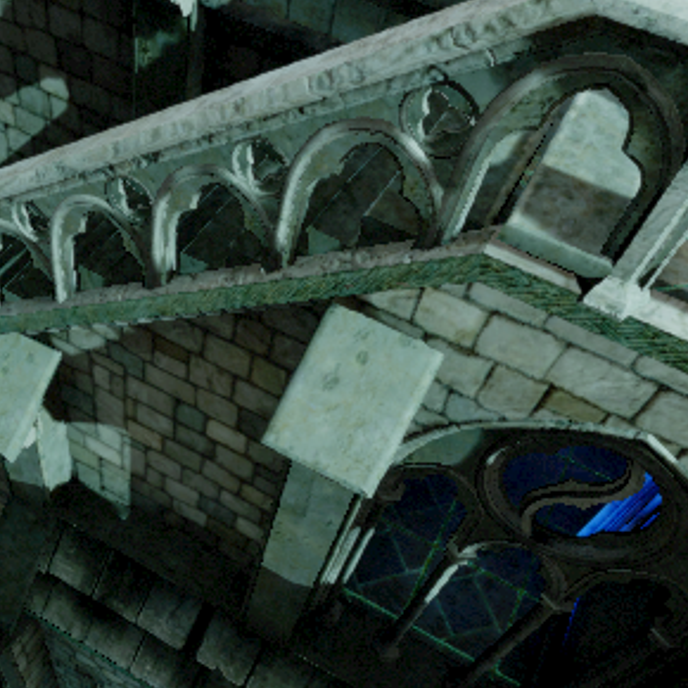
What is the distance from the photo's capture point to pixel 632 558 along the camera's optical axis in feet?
17.7

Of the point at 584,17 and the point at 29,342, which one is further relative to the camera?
the point at 29,342

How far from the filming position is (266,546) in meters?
6.62

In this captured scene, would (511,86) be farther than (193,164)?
No

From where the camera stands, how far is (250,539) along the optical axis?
755 cm

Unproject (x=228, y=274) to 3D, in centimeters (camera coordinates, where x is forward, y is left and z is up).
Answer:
(521, 81, 46)

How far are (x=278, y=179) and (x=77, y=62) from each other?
459 cm

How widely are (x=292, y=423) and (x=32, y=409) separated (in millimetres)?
3310

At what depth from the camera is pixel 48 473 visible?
25.5 feet

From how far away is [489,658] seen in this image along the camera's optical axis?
706 centimetres

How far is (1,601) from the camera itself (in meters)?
8.50

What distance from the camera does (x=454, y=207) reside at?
13.7 feet

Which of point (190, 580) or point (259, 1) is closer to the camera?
point (259, 1)

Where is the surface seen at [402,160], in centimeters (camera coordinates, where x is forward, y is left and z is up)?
(413, -27, 92)

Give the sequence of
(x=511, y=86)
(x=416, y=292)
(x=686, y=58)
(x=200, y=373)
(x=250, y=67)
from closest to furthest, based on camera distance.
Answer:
1. (x=686, y=58)
2. (x=511, y=86)
3. (x=416, y=292)
4. (x=200, y=373)
5. (x=250, y=67)

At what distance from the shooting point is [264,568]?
272 inches

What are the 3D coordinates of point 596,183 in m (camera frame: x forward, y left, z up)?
(4.45, -1.31, 0.82)

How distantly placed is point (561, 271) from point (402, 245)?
89 cm

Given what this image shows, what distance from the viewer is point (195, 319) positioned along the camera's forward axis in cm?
572

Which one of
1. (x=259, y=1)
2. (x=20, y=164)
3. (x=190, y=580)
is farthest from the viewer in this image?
(x=190, y=580)

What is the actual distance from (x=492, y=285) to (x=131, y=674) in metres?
6.77

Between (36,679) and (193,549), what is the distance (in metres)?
4.45

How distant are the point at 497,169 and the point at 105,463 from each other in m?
5.20
